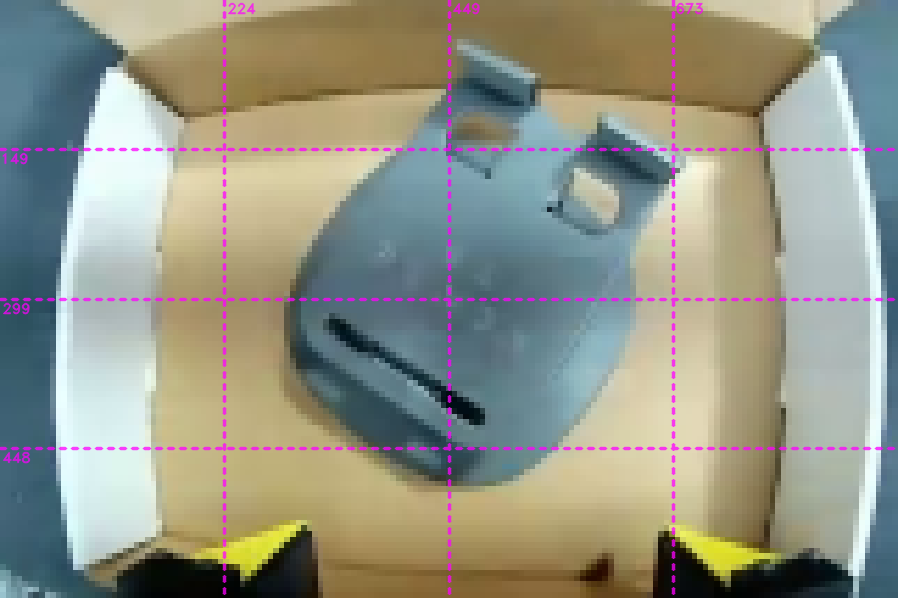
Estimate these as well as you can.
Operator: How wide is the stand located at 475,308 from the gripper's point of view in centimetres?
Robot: 7.3 centimetres
